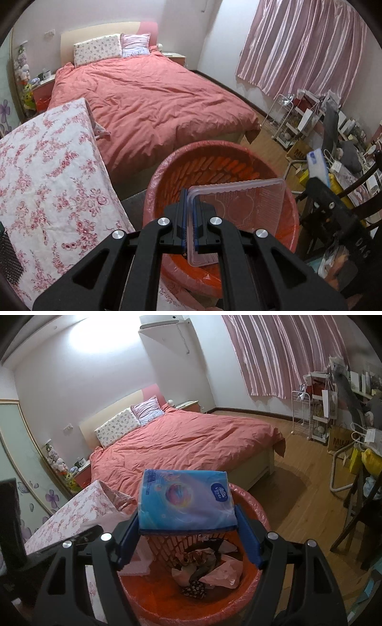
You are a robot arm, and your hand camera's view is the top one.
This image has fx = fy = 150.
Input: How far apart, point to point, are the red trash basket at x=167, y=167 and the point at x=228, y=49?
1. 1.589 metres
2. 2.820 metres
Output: 2.
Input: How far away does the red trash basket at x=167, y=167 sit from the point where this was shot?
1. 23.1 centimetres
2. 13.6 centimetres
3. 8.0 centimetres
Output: 1.
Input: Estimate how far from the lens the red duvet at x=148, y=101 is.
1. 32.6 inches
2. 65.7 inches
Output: 1.
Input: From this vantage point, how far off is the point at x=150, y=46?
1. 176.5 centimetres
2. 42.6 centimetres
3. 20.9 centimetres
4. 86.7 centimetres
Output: 1.
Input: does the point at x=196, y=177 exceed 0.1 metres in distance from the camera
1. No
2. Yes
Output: 2.
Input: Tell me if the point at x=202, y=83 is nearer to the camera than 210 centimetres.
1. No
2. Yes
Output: 2.
